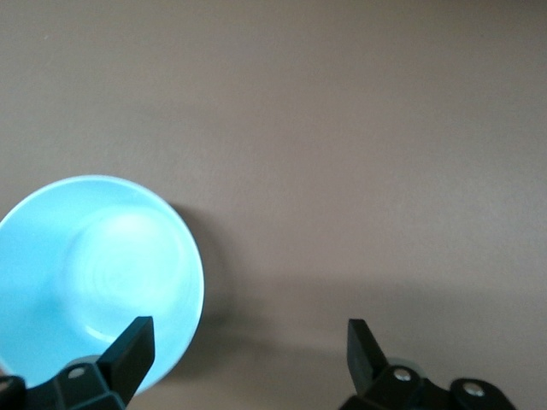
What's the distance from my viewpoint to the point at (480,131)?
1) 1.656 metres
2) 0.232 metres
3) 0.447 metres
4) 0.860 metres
2
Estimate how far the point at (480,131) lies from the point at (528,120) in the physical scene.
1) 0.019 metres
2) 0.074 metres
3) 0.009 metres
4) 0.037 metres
4
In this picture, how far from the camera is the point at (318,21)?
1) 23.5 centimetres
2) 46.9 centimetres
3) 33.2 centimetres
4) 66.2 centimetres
1
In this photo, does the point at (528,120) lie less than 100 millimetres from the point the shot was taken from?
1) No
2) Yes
1
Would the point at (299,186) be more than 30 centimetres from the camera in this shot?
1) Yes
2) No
2
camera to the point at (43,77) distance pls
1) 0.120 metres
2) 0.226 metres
2
